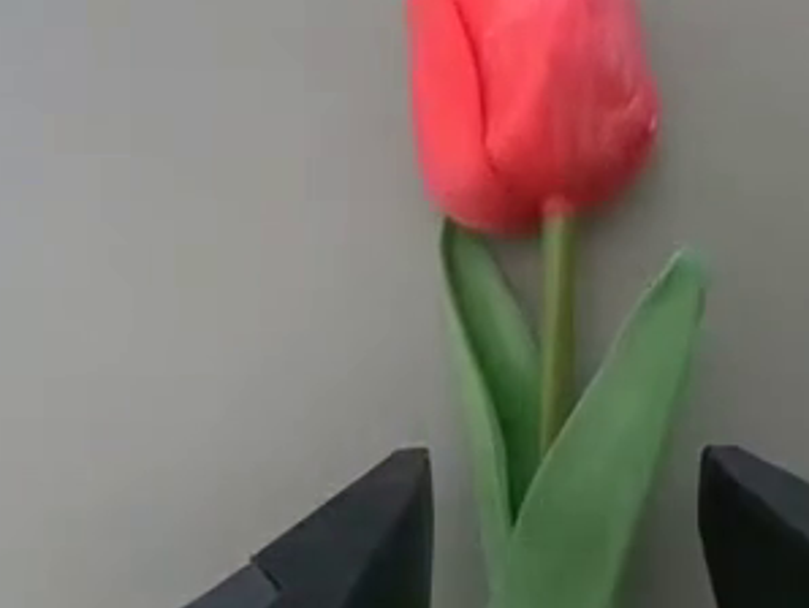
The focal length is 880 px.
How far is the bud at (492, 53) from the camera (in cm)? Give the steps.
Real span ≈ 3.1 cm
Opposite edges: (410, 73), (637, 18)
Apparent span = sqrt((637 - 410)^2 + (73 - 18)^2) = 234 px
Distance = focal length * real span / apparent span = 880 * 3.1 / 234 = 11.7 cm
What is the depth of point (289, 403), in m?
0.13
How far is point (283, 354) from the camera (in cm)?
13.2
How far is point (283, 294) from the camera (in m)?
0.13
